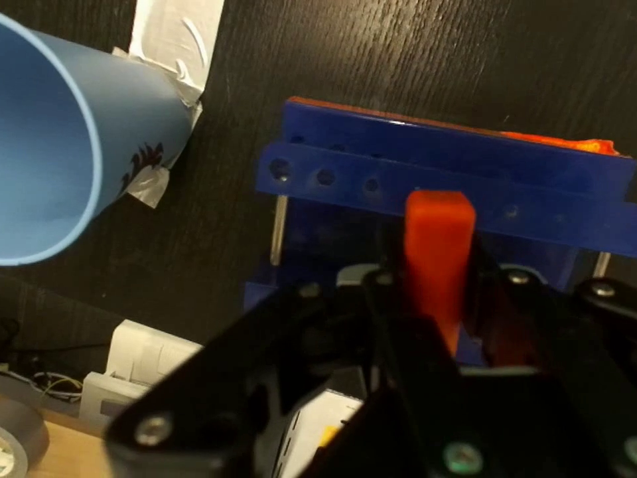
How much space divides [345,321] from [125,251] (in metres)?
0.257

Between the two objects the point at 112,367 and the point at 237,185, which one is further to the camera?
the point at 112,367

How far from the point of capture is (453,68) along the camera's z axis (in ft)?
0.902

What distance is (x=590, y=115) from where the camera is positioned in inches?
10.72

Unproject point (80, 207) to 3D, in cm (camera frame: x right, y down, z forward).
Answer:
(-11.2, -1.5, 23.8)

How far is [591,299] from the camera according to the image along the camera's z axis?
0.114 meters

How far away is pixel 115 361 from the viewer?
127.2cm

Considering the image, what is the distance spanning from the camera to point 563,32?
0.858 feet

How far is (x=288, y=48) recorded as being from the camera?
28.4cm

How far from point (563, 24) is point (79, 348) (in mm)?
1550

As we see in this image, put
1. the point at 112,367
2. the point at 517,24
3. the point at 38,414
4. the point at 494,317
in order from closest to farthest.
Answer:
the point at 494,317, the point at 517,24, the point at 38,414, the point at 112,367

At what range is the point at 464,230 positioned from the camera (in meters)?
0.136

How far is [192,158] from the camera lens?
31.1cm

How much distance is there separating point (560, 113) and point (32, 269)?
0.358m

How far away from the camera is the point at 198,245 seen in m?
0.329

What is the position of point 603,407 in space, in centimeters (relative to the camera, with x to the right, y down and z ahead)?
(4.6, 2.7, 7.6)

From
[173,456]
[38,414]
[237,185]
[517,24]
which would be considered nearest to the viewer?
[173,456]

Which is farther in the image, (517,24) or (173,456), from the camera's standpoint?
(517,24)

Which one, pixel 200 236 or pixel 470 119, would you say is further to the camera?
pixel 200 236

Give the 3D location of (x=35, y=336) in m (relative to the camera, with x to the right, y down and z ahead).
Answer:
(-0.835, 0.288, 1.495)

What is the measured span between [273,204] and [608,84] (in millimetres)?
208

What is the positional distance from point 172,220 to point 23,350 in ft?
4.828

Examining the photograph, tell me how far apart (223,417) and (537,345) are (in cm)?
6.0
